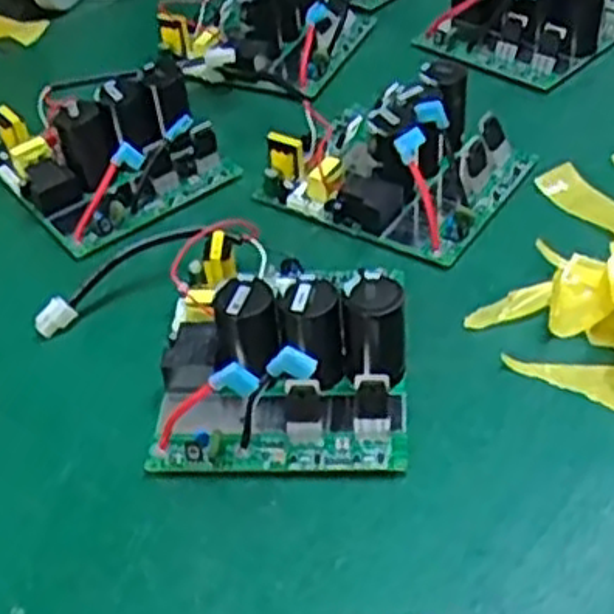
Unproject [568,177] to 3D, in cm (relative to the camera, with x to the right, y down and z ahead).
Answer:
(15.8, -7.8, 57.5)

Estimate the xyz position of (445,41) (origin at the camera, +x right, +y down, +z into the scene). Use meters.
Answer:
(0.104, -0.199, 0.709)

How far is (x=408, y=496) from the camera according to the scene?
425 millimetres

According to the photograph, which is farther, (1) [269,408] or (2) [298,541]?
(1) [269,408]

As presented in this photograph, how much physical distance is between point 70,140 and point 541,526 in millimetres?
363

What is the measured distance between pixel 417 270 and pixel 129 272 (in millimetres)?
167

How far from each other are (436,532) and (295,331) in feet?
0.37

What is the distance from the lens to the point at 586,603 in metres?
0.38

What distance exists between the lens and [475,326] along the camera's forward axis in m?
0.50

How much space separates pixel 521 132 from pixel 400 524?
1.005 ft

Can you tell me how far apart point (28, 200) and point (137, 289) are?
0.12 m

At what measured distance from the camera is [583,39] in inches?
26.64

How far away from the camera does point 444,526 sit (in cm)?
41.5

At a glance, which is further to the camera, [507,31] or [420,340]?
[507,31]

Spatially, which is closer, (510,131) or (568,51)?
(510,131)

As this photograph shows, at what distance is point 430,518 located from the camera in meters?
0.42

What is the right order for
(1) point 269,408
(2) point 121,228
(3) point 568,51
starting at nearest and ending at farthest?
1. (1) point 269,408
2. (2) point 121,228
3. (3) point 568,51

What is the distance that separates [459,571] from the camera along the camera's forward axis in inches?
15.78

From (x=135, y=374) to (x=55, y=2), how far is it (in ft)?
1.45

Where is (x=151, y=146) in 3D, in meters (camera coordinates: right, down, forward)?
(-0.096, -0.099, 0.583)

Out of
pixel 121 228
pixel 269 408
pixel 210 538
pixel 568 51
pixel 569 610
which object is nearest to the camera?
pixel 569 610

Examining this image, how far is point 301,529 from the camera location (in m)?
0.42

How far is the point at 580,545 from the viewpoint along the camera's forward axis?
401mm
